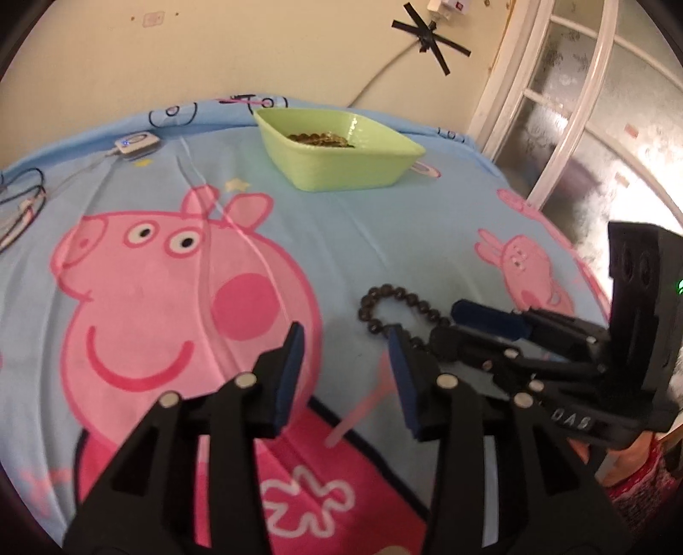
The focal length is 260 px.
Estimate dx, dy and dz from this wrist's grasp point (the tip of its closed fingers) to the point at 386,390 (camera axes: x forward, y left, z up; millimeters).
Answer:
(3, -24, -31)

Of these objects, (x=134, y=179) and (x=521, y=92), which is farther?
(x=521, y=92)

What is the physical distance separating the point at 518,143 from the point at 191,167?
74.6cm

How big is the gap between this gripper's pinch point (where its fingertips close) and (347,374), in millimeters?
22

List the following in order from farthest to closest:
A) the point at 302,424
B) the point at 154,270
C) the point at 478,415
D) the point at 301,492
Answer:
the point at 154,270, the point at 302,424, the point at 301,492, the point at 478,415

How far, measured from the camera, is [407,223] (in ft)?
0.833

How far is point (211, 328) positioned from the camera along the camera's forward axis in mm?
134

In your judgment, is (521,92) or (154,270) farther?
(521,92)

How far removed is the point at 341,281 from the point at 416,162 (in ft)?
1.028

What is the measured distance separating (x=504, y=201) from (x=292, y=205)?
0.368 meters

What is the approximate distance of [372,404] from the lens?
127 mm

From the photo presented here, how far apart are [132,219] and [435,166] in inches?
17.36

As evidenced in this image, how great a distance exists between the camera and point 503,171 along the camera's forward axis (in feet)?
2.021

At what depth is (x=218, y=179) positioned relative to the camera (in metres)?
0.237

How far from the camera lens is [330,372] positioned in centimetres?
13.5

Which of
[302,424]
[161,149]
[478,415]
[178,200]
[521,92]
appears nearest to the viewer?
[478,415]

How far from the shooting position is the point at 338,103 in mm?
434

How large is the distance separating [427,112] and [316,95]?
281 millimetres

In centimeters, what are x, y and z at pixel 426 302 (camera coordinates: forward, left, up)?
(17.9, -5.7, -2.2)

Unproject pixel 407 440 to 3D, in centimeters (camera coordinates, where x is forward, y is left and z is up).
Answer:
(11.6, -3.3, -8.9)

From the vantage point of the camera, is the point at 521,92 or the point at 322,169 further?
the point at 521,92

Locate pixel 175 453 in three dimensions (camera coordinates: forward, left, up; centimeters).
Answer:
(4.5, 4.4, -4.7)

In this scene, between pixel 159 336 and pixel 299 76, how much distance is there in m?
0.449

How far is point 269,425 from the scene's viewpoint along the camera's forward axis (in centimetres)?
6.2

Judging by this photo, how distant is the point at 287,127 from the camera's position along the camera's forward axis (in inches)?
12.64

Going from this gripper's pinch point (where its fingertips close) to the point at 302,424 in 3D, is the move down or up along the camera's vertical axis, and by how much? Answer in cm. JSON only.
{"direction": "down", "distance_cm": 4.0}

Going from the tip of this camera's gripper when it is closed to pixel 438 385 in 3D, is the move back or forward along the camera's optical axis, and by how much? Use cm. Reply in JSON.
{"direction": "back", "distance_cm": 5.5}
